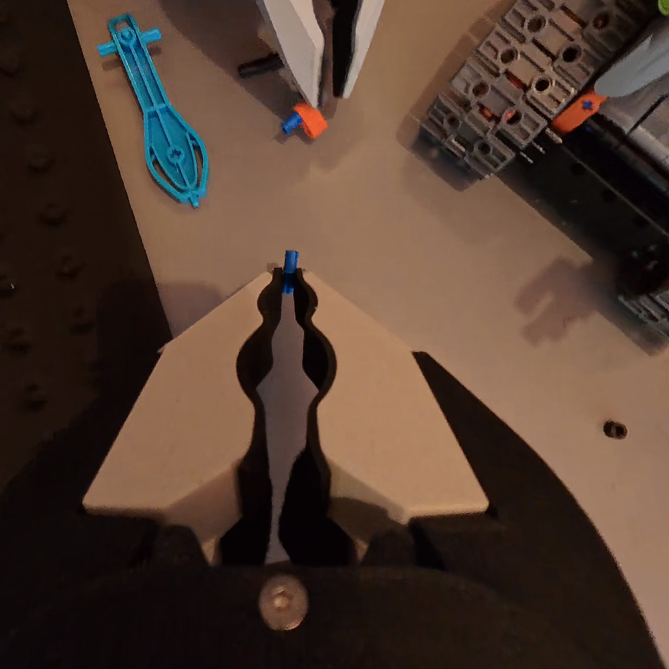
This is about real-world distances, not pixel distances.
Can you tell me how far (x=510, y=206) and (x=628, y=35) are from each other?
0.073m

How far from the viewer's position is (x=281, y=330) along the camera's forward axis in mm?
180

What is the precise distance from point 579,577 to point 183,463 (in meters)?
0.059

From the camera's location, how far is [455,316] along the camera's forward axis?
0.644ft

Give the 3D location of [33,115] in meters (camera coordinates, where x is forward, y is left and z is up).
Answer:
(0.148, 0.119, 0.087)

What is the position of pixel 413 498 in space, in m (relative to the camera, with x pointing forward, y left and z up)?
(0.068, -0.012, -0.025)

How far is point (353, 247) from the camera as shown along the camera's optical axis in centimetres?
19.0

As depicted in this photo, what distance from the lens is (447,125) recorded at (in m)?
0.173

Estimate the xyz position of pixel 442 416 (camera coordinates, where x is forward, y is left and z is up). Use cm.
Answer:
(8.3, -1.9, -1.5)

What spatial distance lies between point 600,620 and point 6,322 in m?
0.179

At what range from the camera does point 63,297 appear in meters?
0.145

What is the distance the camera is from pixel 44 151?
148 millimetres

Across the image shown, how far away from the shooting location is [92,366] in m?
0.146

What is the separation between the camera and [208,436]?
73mm

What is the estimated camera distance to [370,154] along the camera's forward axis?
0.196 m
